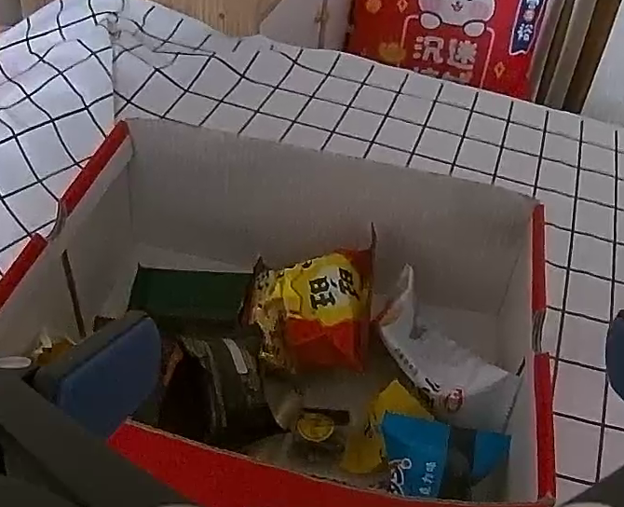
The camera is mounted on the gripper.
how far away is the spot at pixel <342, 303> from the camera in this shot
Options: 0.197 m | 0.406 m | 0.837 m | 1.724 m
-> 0.406 m
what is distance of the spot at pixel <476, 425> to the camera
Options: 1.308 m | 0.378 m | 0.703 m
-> 0.378 m
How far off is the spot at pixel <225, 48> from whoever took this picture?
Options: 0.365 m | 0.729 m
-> 0.729 m
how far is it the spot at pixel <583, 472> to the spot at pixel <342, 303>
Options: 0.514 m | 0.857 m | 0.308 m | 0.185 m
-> 0.185 m
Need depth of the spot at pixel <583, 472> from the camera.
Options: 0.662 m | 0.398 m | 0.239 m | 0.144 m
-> 0.398 m
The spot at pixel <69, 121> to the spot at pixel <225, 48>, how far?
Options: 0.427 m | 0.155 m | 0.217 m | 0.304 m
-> 0.217 m
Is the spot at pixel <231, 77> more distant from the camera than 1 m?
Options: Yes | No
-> No
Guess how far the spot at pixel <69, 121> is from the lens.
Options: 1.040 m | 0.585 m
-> 0.585 m
